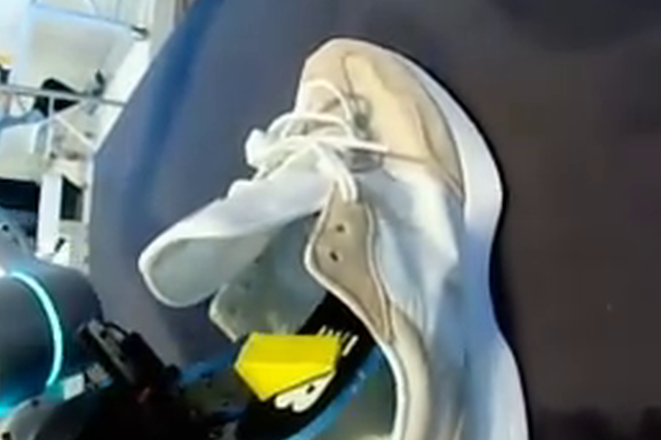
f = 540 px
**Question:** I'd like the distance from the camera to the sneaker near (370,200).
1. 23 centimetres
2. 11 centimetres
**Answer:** 1

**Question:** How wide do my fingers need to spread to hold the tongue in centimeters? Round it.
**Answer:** 3 centimetres.

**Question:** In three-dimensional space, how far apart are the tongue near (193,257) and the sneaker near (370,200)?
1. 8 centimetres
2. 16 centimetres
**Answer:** 1

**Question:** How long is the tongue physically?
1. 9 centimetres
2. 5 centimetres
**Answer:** 1

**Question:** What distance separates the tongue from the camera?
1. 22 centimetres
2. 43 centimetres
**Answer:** 1

